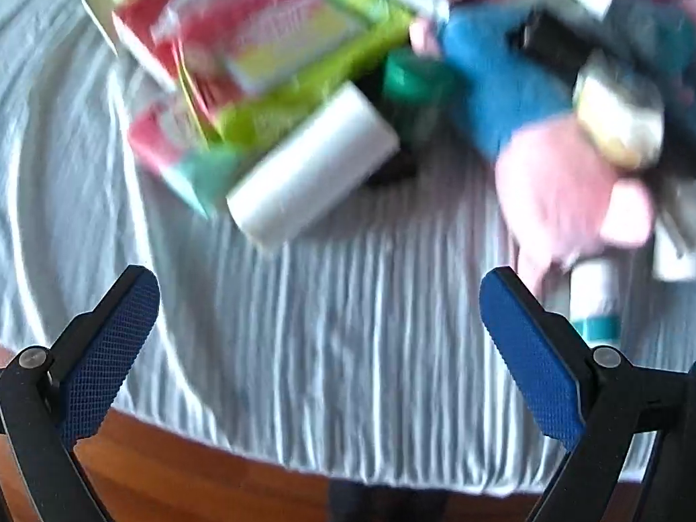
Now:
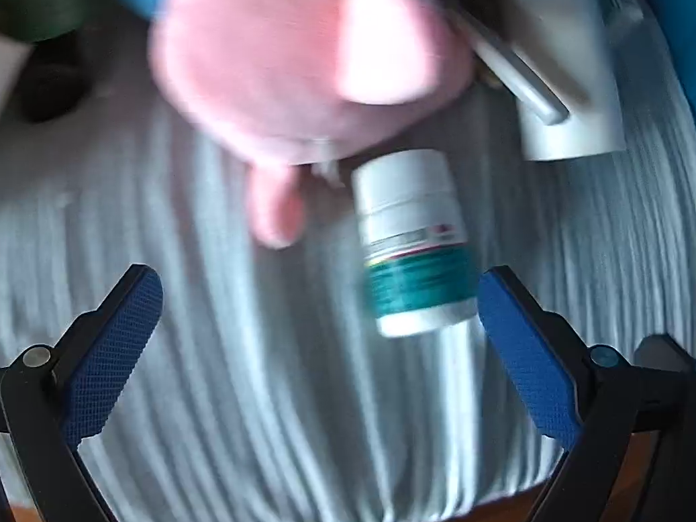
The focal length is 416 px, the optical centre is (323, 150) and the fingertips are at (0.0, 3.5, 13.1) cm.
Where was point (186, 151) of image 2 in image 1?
[479, 233]
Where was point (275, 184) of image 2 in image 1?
[539, 267]
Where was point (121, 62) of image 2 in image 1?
[434, 160]
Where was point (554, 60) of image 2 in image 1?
[682, 223]
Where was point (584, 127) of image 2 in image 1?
[687, 263]
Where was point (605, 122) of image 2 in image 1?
out of view
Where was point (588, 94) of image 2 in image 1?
[695, 244]
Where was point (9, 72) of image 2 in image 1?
[385, 156]
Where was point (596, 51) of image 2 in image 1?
out of view
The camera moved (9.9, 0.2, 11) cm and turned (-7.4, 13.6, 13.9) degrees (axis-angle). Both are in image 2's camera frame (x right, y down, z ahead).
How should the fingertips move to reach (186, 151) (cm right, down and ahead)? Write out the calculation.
Match in image 1: (479, 233)
Lens distortion: too large to triangulate
Depth by eye ≈ 16.1 cm
Right of the camera ≈ -5.5 cm
Down from the camera ≈ 0.0 cm
Offset = (right, down, depth) - fingertips = (-5.5, 0.0, 16.1) - (0.0, 3.5, 13.1) = (-5.5, -3.5, 3.0) cm
Between the fingers? no
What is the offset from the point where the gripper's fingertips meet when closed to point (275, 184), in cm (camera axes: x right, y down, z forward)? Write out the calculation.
Match in image 1: (539, 267)
Lens distortion: too large to triangulate
Depth by eye ≈ 13.9 cm
Right of the camera = (x - centre x) * depth / focal length = (275 - 323) * 13.9 / 416 = -1.6 cm
Down from the camera = (y - centre y) * depth / focal length = (184 - 150) * 13.9 / 416 = 1.1 cm
Offset = (right, down, depth) - fingertips = (-1.6, 1.1, 13.9) - (0.0, 3.5, 13.1) = (-1.6, -2.4, 0.8) cm
Between the fingers? no
